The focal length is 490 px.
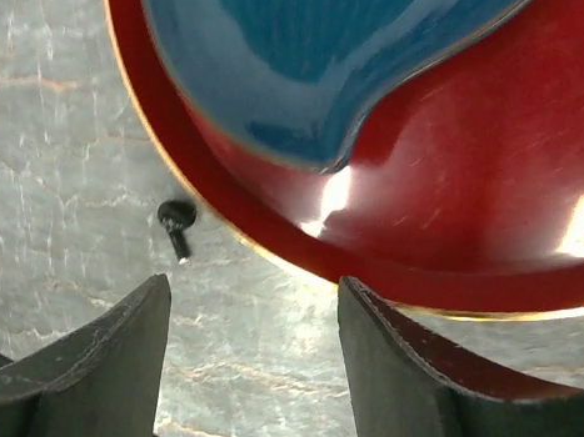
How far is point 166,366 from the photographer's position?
26.0 cm

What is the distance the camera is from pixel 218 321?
0.245 meters

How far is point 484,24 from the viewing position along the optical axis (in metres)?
0.156

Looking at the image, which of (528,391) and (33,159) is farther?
(33,159)

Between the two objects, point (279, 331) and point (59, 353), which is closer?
point (59, 353)

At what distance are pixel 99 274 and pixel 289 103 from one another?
15.8 cm

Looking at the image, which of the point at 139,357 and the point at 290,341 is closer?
the point at 139,357

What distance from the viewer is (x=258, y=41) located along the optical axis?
7.45 inches

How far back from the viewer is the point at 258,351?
0.238 meters

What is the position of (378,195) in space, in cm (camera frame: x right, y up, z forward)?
(3.5, 0.9, 20.5)

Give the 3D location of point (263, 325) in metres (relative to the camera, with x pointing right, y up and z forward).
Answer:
(-0.014, -0.052, 0.236)

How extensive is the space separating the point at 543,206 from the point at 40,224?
0.861 ft

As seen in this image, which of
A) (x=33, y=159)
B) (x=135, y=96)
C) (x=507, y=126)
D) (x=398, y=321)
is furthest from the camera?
(x=33, y=159)

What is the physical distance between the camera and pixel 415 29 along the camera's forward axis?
0.166 m

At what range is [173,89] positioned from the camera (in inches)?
9.03

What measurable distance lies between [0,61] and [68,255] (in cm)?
12.5

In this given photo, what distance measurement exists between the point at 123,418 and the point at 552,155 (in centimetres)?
16.5

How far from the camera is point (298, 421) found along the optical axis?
0.235m

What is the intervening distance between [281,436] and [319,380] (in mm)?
38

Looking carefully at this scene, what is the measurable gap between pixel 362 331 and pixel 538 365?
0.116m

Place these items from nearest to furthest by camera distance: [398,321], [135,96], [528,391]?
[528,391], [398,321], [135,96]

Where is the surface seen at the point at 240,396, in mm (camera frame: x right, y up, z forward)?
(-26, -90, 245)

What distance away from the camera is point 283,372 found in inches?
9.24
